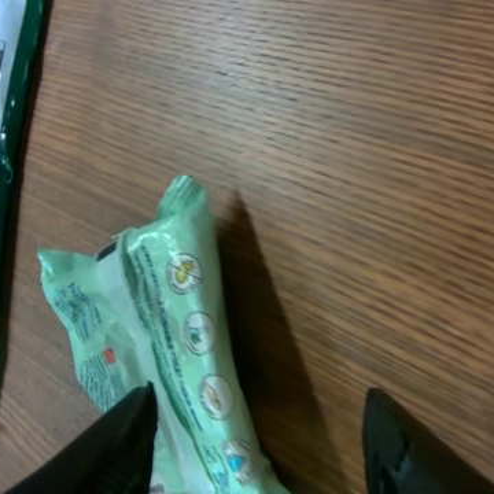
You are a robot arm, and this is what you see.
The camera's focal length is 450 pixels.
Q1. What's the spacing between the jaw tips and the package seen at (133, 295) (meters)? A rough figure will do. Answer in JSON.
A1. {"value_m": 0.06}

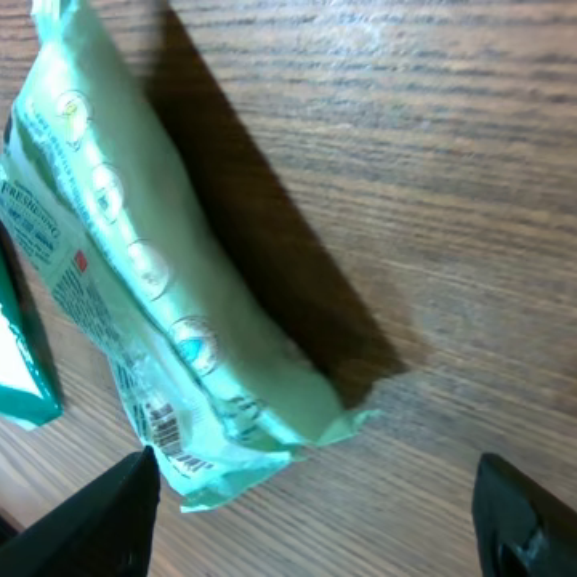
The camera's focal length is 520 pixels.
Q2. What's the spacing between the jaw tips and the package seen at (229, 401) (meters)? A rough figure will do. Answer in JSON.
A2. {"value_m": 0.03}

